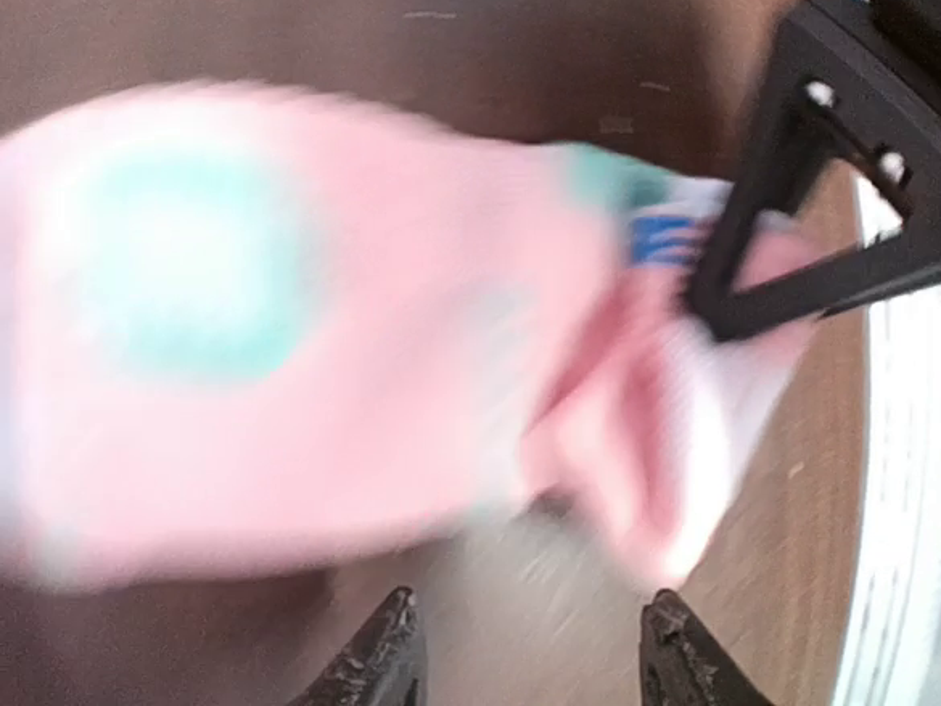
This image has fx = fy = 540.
**Question:** Does aligning the hand with the pink sock at (319, 328) involve moving right? Write 1 for yes and 0 for no.
**Answer:** 0

**Question:** gripper pushed 2 cm where it points... still short of the pink sock at (319, 328)? Write 1 for yes and 0 for no.
**Answer:** 1

**Question:** Before grasping, in my camera's picture, do I need to go up or down to point straight at the pink sock at (319, 328)?
**Answer:** Up.

